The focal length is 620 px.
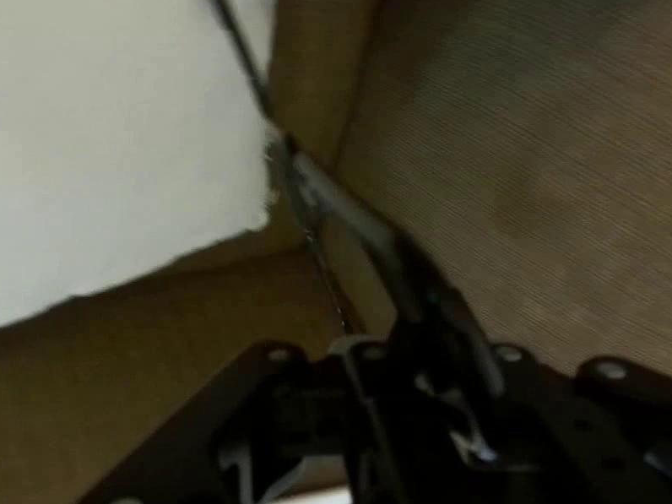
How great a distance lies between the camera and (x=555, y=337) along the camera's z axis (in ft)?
1.845

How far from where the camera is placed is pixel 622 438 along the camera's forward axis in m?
0.095

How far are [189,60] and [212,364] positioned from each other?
38.2 centimetres

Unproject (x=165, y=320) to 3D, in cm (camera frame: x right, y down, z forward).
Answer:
(-19.1, 7.6, 68.3)

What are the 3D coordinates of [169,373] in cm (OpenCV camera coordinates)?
(-17.7, 12.9, 64.6)

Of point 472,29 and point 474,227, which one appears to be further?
point 474,227

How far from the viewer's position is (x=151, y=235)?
46.1 centimetres

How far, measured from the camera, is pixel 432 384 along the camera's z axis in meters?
0.118

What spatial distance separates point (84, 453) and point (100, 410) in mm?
44

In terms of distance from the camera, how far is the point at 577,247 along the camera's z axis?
0.521m

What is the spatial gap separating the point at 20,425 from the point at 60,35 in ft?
1.302

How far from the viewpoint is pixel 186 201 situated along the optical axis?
0.457 meters

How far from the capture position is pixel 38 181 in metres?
0.357

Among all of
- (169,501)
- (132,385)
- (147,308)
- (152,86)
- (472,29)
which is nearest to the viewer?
(169,501)

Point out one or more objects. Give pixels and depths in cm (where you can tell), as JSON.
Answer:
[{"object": "pillow", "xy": [18, 158], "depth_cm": 33.9}, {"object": "hanger", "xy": [372, 229]}]

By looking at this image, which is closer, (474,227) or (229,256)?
(474,227)

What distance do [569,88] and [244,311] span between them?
42.0cm

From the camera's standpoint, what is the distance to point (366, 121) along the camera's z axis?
2.121ft
